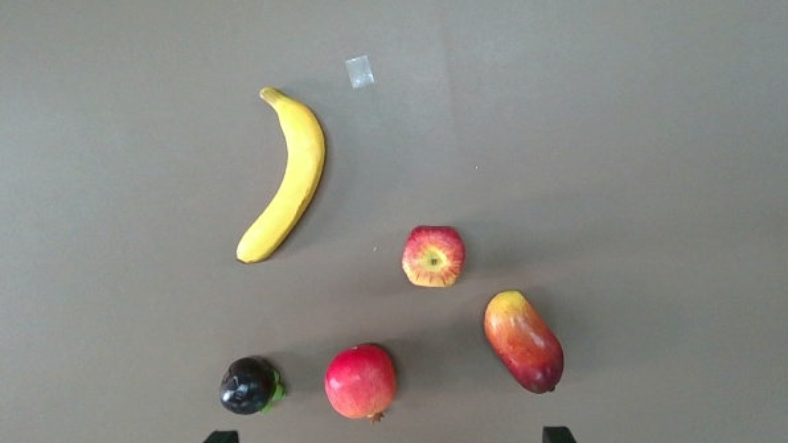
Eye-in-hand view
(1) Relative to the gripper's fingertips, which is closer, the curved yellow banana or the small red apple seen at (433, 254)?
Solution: the small red apple
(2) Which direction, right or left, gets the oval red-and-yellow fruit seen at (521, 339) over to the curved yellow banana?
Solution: left
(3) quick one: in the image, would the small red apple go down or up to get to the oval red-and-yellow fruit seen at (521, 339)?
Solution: down
